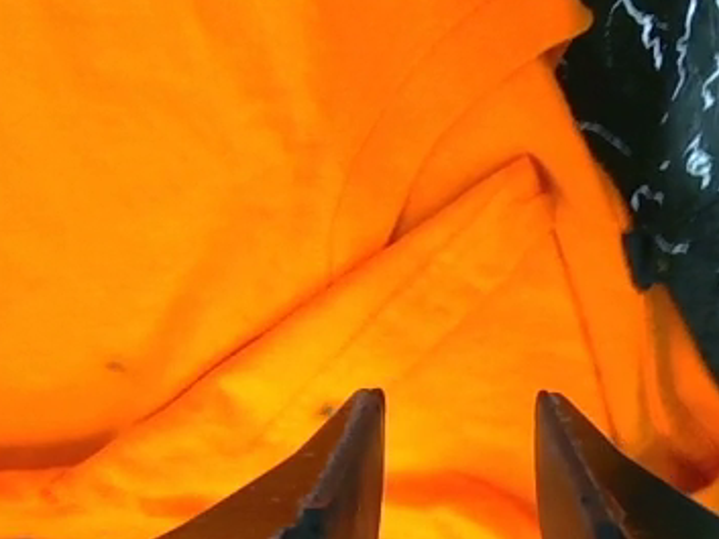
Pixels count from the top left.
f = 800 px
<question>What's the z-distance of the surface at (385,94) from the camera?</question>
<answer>About 0.219 m.</answer>
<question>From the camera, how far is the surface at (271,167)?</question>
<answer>About 0.236 m.</answer>
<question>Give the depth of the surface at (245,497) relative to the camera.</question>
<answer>About 0.098 m.</answer>
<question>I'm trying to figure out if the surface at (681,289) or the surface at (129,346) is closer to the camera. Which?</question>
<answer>The surface at (681,289).</answer>
